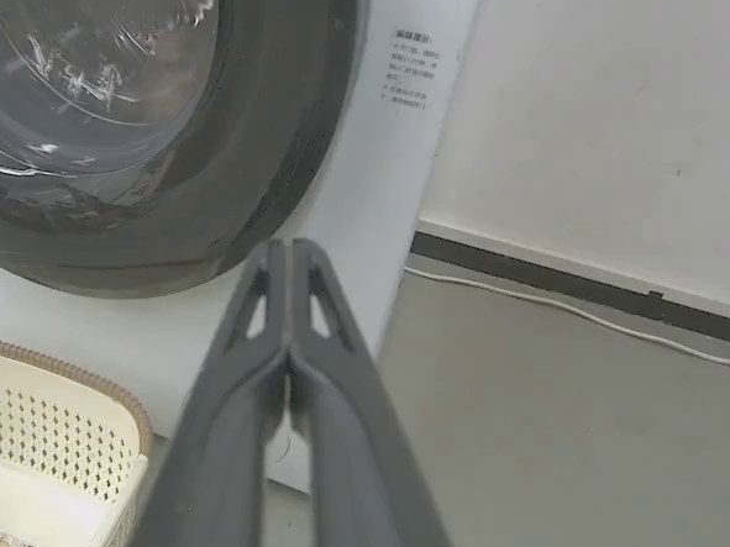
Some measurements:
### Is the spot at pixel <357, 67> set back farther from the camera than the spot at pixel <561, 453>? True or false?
false

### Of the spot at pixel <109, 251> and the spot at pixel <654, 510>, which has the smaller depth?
the spot at pixel <109, 251>

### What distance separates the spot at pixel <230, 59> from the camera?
around 0.362 metres

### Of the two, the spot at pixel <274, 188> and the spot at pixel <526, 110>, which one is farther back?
the spot at pixel <526, 110>

